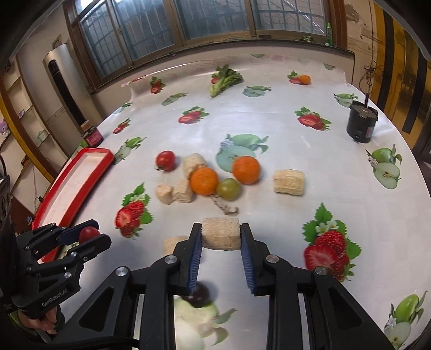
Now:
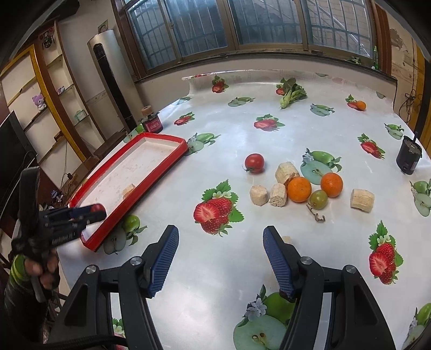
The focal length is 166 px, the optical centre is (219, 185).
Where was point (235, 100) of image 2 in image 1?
[169, 97]
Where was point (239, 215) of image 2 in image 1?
[149, 216]
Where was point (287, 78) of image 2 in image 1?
[222, 66]
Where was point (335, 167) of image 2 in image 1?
[259, 149]
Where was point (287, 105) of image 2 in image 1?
[218, 93]
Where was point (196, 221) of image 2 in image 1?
[116, 227]
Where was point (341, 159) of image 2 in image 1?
[269, 138]
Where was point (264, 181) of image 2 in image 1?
[174, 178]
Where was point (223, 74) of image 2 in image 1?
[159, 73]
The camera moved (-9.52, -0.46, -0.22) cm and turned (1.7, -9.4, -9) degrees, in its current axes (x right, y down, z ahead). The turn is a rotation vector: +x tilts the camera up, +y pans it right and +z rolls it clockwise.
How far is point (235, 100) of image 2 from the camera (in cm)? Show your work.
In image 1: (169, 97)
Lens distortion: too large to triangulate
Estimated depth ≈ 52.2 cm
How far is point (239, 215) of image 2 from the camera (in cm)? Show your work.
In image 1: (149, 216)
Lens distortion: too large to triangulate
Estimated depth ≈ 22.6 cm
